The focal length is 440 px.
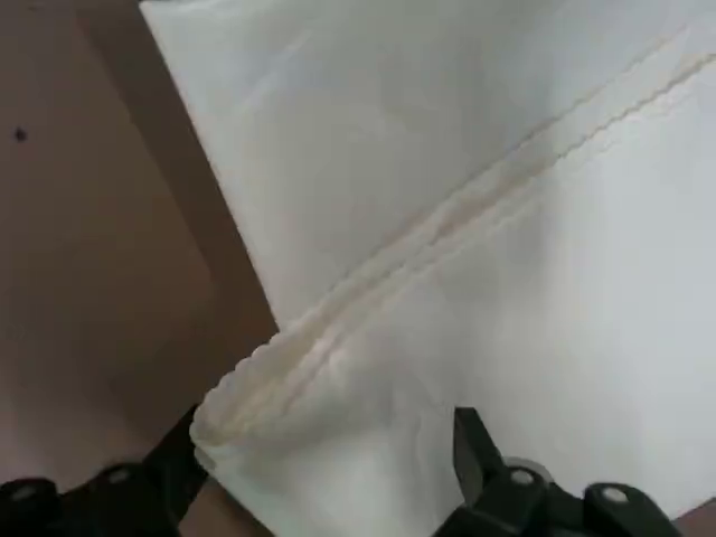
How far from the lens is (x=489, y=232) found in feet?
0.557

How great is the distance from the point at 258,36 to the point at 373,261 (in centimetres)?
8.5

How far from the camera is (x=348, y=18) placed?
14.4 cm

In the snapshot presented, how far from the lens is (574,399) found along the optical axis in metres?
0.197

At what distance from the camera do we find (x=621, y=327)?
0.634 ft

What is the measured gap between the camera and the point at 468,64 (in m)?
0.156

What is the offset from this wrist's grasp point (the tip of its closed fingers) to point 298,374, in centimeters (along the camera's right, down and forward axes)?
(-1.5, -1.4, 0.5)

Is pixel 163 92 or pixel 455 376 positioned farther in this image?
pixel 455 376

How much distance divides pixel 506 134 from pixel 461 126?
0.018 metres

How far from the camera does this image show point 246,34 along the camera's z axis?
138 millimetres

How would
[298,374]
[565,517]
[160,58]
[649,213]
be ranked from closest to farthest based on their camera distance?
[565,517]
[160,58]
[298,374]
[649,213]

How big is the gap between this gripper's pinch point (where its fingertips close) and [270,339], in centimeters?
3.9

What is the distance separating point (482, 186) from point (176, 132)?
0.364 ft

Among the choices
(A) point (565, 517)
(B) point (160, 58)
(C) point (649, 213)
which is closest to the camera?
(A) point (565, 517)

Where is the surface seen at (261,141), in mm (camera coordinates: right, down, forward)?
(-34, -45, 147)

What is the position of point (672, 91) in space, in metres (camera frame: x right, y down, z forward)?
(0.124, -0.073, 0.171)

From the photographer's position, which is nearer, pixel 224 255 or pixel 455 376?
pixel 224 255

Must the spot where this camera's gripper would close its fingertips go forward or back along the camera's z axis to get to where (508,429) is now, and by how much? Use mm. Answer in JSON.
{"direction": "forward", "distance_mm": 37}

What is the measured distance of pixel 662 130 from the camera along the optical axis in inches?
6.85

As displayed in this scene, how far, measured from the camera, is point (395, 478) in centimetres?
18.0

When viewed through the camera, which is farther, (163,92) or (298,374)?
(298,374)

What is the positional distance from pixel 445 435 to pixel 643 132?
0.486 feet

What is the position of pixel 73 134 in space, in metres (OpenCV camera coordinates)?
(-0.091, -0.044, 0.136)

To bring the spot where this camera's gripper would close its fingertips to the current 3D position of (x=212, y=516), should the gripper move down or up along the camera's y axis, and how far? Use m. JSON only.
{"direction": "down", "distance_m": 0.052}

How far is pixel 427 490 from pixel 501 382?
5.7 centimetres

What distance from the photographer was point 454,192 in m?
0.164

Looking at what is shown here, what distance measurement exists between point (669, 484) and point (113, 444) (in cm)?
26.7
